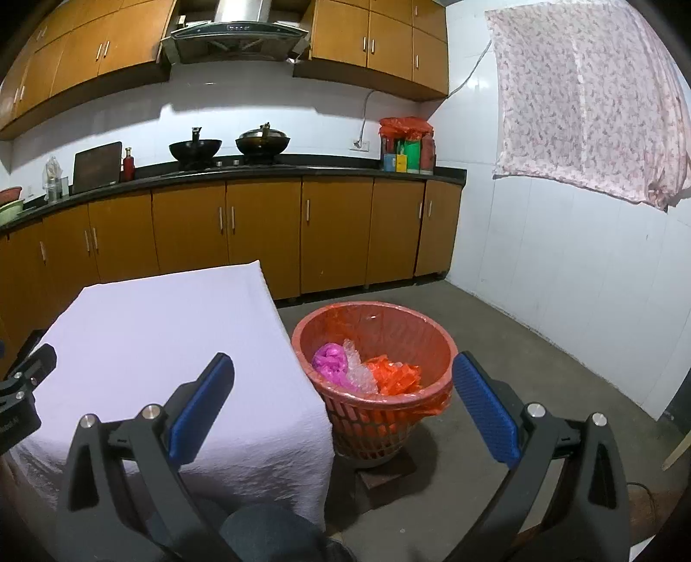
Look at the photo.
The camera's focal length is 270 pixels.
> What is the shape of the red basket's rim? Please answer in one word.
Round
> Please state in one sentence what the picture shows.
The picture shows a kitchen viewed from behind gripper fingers with blue pads, with a cloth-covered table and a red basket in front of wooden cabinets.
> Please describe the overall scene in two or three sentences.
The scene shows a kitchen with wooden cabinets, a dark countertop holding two pans, and a range hood mounted above. In the foreground, a table covered with a pale cloth stands beside a red plastic basket containing plastic bags. A patterned curtain hangs on the white wall to the right, and dark gripper fingers with blue pads are visible at the bottom.
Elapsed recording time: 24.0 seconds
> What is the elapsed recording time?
The elapsed recording time is 24.0 seconds.
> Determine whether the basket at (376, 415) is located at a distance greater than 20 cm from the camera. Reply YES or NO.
YES
